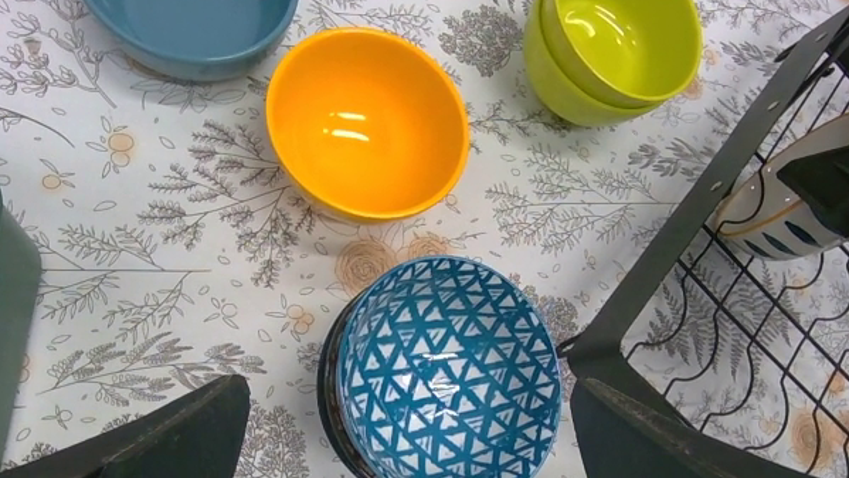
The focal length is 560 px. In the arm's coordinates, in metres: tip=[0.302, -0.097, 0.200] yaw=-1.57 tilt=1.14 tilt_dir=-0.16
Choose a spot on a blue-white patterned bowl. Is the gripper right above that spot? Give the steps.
Blue-white patterned bowl: pixel (448, 379)
Going straight down, the gripper lands at: (339, 416)
Error right in the picture ≈ 0.068 m
Error up in the picture ≈ 0.025 m
Picture right, in the arm's axes = (cos(yaw), sin(yaw)) = (cos(-1.57), sin(-1.57)) = (0.001, -1.000)
Picture up, in the arm's axes = (-sin(yaw), cos(yaw)) = (1.000, 0.001)
Move = error right × picture right + error up × picture up = 0.068 × (0.001, -1.000) + 0.025 × (1.000, 0.001) = (0.025, -0.068) m
Target = tip + move = (0.302, -0.097) + (0.025, -0.068) = (0.327, -0.165) m
Length of the move = √(0.025² + (-0.068)²) = 0.072 m
Lined up (within 0.02 m)? 0.072 ≥ 0.02, so no
